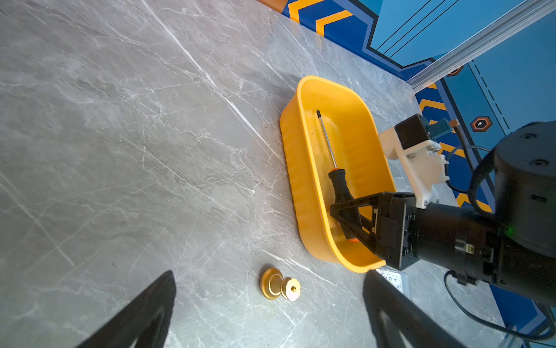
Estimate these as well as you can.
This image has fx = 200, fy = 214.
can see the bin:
true
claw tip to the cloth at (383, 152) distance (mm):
cloth not visible
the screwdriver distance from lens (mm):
288
